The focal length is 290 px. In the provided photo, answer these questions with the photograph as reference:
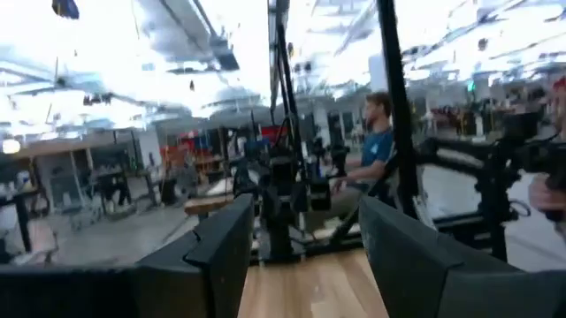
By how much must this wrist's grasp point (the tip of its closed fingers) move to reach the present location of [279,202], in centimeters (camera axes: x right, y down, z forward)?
(-2.1, 6.5, 47.6)

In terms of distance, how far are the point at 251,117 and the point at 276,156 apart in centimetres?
397.7

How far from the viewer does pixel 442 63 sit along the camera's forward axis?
163.61 inches

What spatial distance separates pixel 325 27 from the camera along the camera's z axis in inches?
158.33

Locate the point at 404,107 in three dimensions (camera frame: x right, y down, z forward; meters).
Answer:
(0.301, -0.137, 0.720)

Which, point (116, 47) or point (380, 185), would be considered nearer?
point (380, 185)

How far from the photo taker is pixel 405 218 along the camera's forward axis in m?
0.08

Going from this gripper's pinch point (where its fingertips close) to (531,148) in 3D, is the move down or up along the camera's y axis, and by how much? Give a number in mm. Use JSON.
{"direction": "up", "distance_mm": 48}

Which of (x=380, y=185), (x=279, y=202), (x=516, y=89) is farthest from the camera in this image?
(x=516, y=89)

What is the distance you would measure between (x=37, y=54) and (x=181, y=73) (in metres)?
1.81

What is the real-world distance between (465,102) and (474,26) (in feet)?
3.44

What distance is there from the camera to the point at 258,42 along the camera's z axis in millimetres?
4096

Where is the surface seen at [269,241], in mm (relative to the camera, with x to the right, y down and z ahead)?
(-46, 232, 829)

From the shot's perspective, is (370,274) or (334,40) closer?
(370,274)

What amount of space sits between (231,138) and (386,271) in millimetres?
4566

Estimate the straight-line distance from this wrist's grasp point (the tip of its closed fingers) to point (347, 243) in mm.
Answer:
715

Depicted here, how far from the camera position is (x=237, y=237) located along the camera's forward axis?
0.09m

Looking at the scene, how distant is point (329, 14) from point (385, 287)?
435.6cm

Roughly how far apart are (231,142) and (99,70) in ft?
7.07

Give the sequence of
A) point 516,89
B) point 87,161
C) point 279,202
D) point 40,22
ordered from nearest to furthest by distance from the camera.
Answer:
point 279,202
point 40,22
point 516,89
point 87,161

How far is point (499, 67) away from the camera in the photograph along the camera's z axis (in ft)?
13.16

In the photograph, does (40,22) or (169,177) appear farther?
(169,177)

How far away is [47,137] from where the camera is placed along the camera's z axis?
4212mm

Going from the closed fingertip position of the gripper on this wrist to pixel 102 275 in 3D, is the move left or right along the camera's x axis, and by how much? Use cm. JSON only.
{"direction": "left", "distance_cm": 3.3}

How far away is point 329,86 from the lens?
168.42 inches

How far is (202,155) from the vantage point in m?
4.57

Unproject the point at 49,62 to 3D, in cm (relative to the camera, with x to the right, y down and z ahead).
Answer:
(-322.1, -136.1, 388.1)
